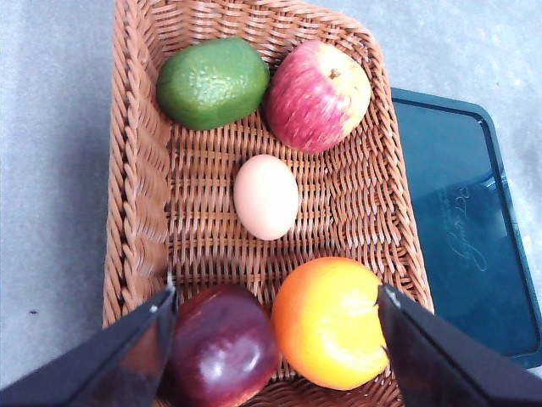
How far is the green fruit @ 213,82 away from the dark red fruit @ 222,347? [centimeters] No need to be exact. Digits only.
16

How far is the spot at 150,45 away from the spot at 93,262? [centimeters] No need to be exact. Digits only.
14

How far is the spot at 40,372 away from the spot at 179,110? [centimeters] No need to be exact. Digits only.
19

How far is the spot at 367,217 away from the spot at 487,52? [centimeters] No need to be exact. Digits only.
35

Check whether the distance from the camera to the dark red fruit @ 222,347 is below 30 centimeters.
Yes

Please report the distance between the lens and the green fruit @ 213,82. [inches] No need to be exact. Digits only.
10

